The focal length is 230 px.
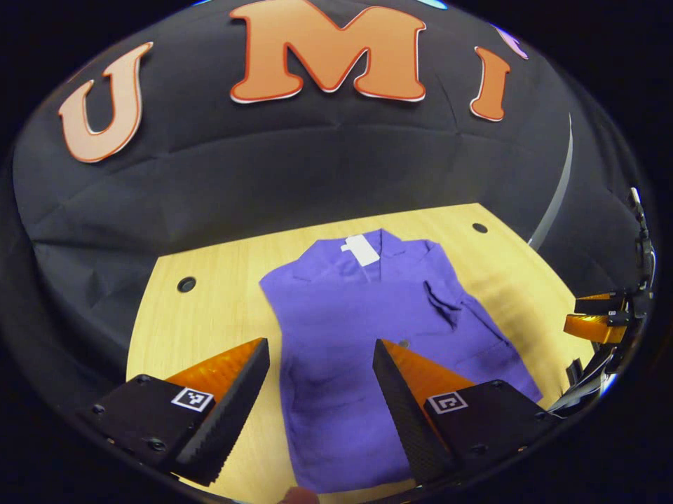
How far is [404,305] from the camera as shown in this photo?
39.3cm

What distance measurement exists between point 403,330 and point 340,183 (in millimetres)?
390

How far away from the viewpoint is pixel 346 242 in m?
0.561

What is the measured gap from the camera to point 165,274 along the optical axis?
0.490 metres

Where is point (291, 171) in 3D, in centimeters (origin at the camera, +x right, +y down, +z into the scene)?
(-9.5, -20.0, 45.1)

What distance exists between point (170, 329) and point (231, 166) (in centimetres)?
42.0

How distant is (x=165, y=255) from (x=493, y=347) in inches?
33.72

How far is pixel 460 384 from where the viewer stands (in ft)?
0.258

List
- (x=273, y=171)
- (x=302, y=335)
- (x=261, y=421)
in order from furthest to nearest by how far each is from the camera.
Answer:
(x=273, y=171) → (x=302, y=335) → (x=261, y=421)

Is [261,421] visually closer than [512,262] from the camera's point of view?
Yes

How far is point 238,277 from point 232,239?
15.1 centimetres

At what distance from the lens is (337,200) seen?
563mm

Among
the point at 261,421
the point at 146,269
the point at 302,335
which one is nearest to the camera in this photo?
the point at 261,421

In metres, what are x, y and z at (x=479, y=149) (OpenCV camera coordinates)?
(0.432, -0.348, 0.502)

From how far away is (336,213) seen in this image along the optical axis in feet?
1.982

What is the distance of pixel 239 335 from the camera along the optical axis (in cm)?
36.0

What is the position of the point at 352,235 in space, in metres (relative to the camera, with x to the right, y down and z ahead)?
(0.044, -0.050, 0.592)

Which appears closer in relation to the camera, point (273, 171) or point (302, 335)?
point (302, 335)

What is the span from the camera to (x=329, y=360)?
1.046 ft

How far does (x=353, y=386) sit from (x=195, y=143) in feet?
1.826

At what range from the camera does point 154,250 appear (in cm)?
50.1

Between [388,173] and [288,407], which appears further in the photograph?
[388,173]

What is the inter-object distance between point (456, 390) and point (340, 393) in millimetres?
268
